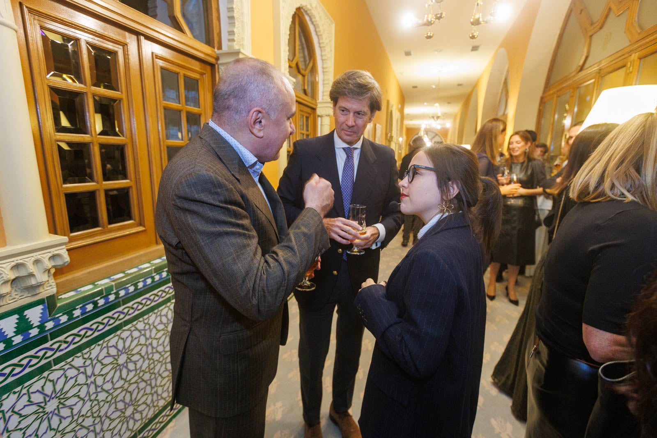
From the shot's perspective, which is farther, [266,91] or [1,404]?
[1,404]

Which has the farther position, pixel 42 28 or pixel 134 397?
pixel 134 397

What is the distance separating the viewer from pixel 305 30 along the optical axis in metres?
3.66

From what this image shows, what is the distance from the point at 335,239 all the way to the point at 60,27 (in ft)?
4.80

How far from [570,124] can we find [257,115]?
17.9ft

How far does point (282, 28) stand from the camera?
2727 millimetres

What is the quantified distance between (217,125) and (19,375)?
3.86ft

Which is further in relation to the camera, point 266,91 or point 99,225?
point 99,225

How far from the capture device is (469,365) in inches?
36.2

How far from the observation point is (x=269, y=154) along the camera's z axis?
972 mm

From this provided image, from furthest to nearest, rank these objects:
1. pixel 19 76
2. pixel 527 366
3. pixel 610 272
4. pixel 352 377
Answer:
pixel 352 377 > pixel 527 366 > pixel 19 76 > pixel 610 272

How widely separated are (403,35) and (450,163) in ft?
24.7

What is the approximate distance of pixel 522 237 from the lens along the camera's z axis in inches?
132

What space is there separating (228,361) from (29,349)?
0.83m

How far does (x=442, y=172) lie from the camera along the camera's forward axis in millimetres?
1012

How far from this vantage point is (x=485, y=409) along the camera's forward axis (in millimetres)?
2020

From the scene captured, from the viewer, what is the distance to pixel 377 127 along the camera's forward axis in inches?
276

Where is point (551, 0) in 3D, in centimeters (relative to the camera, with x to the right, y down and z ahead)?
(358, -351, 493)

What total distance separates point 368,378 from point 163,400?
1422mm

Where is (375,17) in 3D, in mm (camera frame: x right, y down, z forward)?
(996, -4233, 6445)

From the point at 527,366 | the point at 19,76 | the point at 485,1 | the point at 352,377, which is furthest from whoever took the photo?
the point at 485,1

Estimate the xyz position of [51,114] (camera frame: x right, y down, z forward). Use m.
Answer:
(-1.14, -0.43, 1.27)

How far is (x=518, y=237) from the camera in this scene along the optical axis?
3.34 meters
